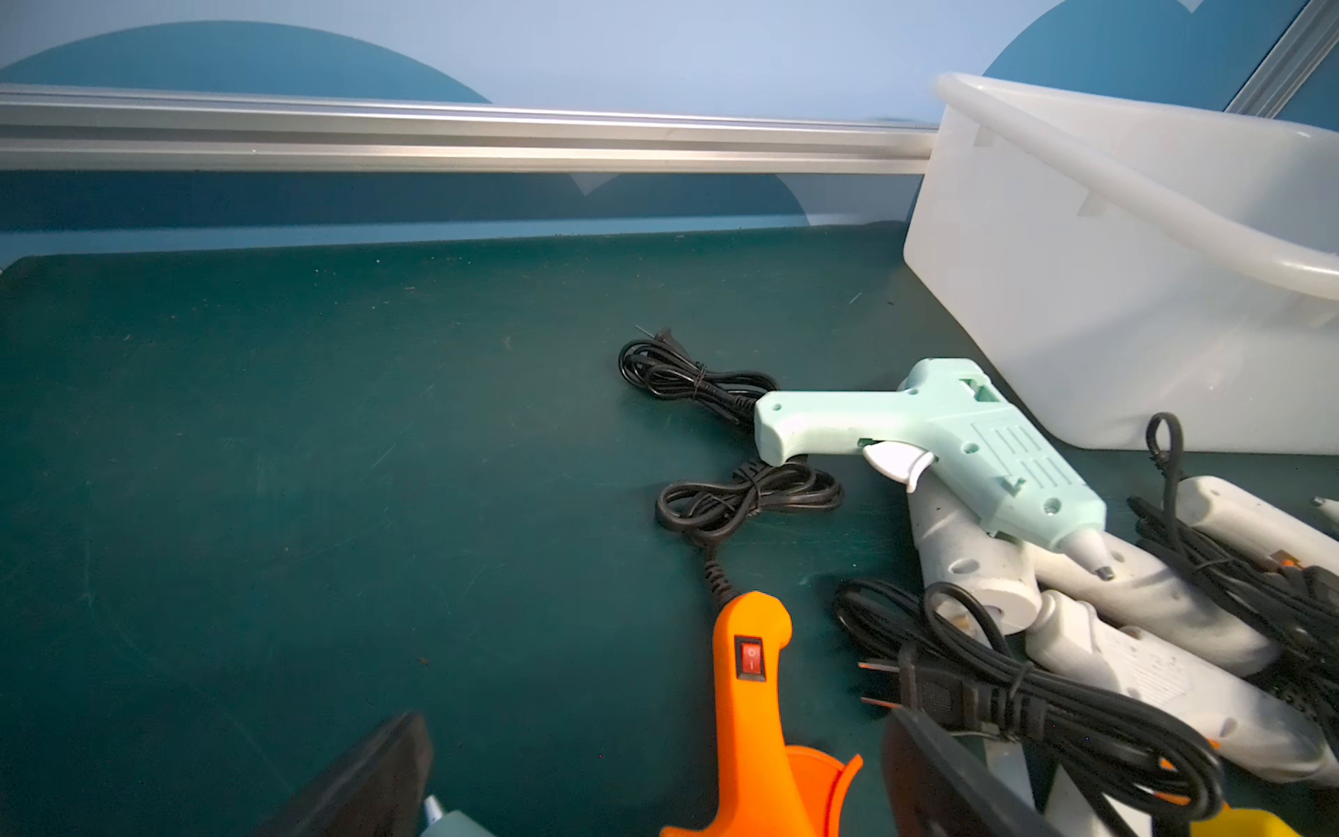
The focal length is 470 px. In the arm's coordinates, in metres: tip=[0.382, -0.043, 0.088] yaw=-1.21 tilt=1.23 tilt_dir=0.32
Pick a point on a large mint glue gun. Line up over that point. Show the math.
Large mint glue gun: pixel (946, 423)
Going straight down, the gripper lands at: (641, 783)
Gap right in the image ≈ 0.123 m
Gap up in the image ≈ 0.112 m
Image right, in the arm's axes = (cos(yaw), sin(yaw)) = (cos(-1.21), sin(-1.21)) = (0.353, -0.936)
Image up, in the arm's axes = (-sin(yaw), cos(yaw)) = (0.936, 0.353)
Move = gap right * image right + gap up * image up = 0.123 * (0.353, -0.936) + 0.112 * (0.936, 0.353) = (0.148, -0.076) m
Goal = tip + move = (0.382, -0.043) + (0.148, -0.076) = (0.530, -0.119) m
Distance to move = sqrt(0.148^2 + (-0.076)^2) = 0.166 m
Lined up before the move (within 0.02 m)? 0.166 >= 0.02, so no
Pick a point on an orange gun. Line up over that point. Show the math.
Orange gun: pixel (783, 786)
Going straight down, the gripper lands at: (641, 783)
Gap right in the image ≈ 0.040 m
Gap up in the image ≈ -0.003 m
Image right, in the arm's axes = (cos(yaw), sin(yaw)) = (cos(-1.21), sin(-1.21)) = (0.353, -0.936)
Image up, in the arm's axes = (-sin(yaw), cos(yaw)) = (0.936, 0.353)
Move = gap right * image right + gap up * image up = 0.040 * (0.353, -0.936) + (-0.003) * (0.936, 0.353) = (0.011, -0.038) m
Goal = tip + move = (0.382, -0.043) + (0.011, -0.038) = (0.393, -0.081) m
Distance to move = sqrt(0.011^2 + (-0.038)^2) = 0.040 m
Lined up before the move (within 0.02 m)? 0.040 >= 0.02, so no
